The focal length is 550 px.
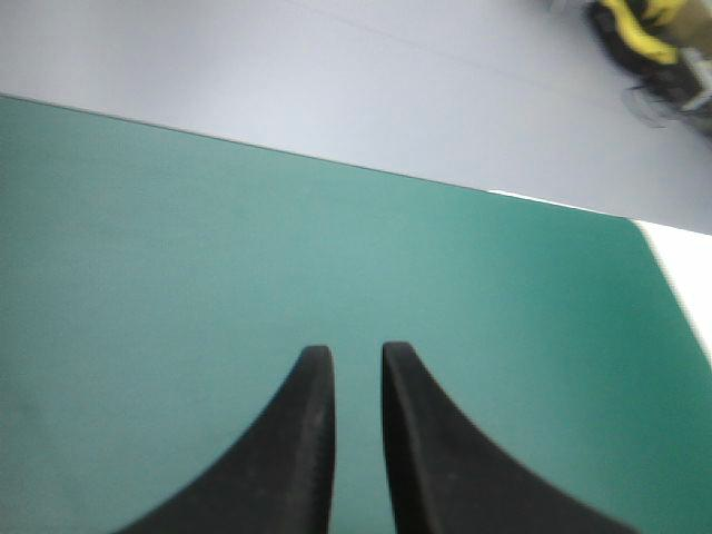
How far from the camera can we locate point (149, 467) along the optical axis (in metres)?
0.34

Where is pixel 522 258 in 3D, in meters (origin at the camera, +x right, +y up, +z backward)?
(0.199, -0.022, -0.645)

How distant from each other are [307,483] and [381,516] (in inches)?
14.12

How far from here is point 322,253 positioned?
500mm

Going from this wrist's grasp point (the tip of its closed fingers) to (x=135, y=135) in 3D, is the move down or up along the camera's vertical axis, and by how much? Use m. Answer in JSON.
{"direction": "up", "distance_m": 0.120}

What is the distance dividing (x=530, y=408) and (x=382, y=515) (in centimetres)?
19.3

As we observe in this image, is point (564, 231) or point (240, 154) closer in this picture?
point (240, 154)

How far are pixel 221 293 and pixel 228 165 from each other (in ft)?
0.44

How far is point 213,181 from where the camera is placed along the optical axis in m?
0.48

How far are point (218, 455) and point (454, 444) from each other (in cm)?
31.9

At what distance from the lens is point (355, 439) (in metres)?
0.41

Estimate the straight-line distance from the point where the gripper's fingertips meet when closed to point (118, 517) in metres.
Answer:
0.27

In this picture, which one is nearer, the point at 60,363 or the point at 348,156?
the point at 60,363

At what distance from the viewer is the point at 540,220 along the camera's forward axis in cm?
71.1

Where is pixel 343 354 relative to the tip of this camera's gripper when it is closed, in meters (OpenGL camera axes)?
(-0.009, -0.063, -0.331)

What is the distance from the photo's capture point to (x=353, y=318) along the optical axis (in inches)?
18.74

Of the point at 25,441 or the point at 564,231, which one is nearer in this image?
the point at 25,441

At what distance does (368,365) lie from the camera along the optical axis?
45.7cm

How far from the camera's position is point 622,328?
26.14 inches

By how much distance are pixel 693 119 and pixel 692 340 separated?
64.3 centimetres

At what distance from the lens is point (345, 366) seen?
44.5 cm

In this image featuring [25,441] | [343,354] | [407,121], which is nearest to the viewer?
[25,441]

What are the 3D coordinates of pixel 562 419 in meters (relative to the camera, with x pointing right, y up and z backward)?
(0.200, -0.172, -0.527)

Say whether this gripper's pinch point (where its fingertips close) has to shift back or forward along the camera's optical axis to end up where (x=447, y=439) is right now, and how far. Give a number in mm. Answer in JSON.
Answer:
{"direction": "back", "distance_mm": 41}

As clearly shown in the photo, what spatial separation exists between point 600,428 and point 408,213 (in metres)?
0.29

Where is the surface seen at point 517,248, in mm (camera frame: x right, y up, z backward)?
(196, -11, -651)

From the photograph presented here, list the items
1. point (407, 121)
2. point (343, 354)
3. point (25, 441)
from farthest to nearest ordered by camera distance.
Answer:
point (407, 121) > point (343, 354) > point (25, 441)
